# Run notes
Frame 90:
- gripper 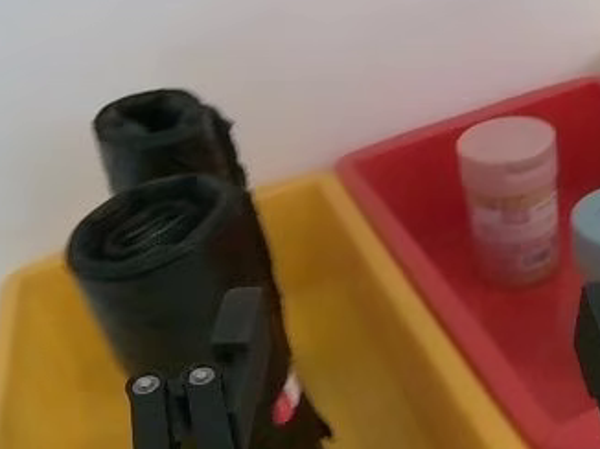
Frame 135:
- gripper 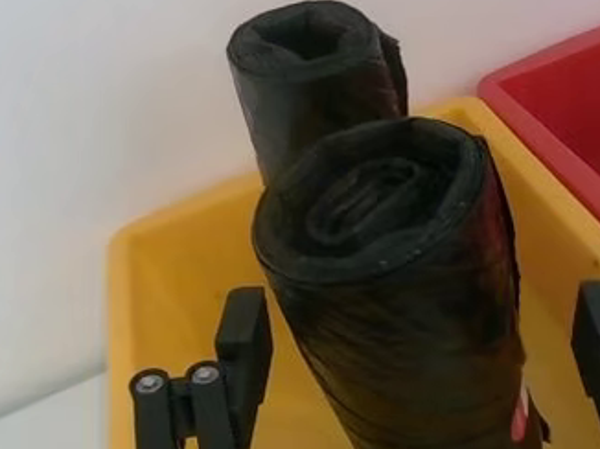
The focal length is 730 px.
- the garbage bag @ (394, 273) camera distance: 4.6 inches.
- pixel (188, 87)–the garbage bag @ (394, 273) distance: 8.4 inches.
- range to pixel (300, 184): 5.6 inches.
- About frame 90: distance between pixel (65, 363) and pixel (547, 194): 10.2 inches.
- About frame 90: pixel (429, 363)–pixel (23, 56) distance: 9.2 inches.
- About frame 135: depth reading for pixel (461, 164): 5.1 inches.
